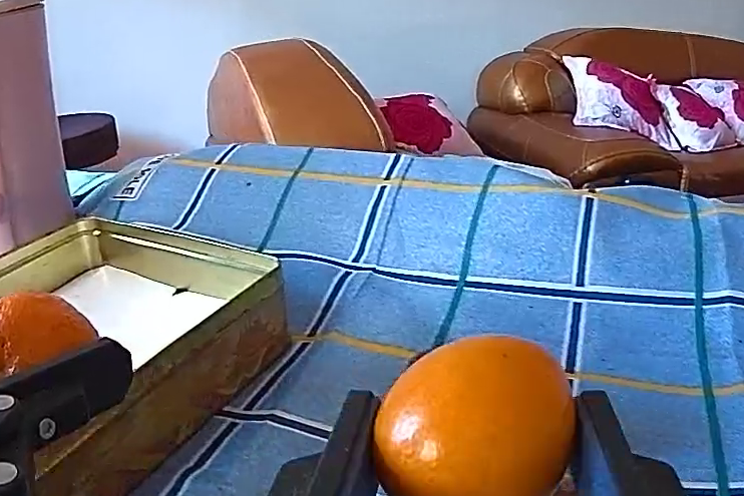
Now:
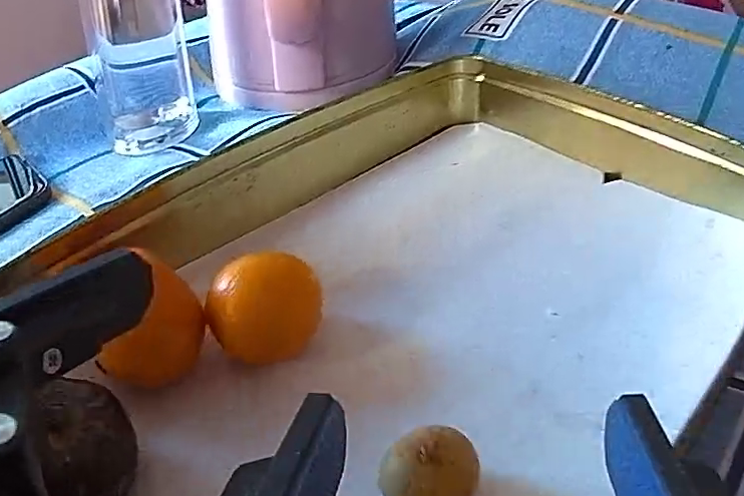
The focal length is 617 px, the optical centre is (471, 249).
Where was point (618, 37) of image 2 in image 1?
[213, 183]
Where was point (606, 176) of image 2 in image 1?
[176, 291]
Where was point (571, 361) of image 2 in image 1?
hidden
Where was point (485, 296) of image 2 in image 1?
hidden
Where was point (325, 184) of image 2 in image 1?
out of view
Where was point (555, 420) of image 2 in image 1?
hidden
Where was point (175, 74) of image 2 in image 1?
out of view
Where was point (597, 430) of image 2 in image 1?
hidden
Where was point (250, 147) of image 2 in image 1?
out of view
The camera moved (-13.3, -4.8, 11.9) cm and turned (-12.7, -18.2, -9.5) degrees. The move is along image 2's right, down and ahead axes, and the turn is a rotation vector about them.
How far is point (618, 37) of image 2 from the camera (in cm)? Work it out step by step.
Same point in image 1: (213, 183)
Lens distortion: too large to triangulate
Depth by eye ≈ 37.5 cm
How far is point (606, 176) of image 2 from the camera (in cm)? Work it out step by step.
Same point in image 1: (176, 291)
Lens distortion: too large to triangulate
Depth by eye ≈ 30.1 cm
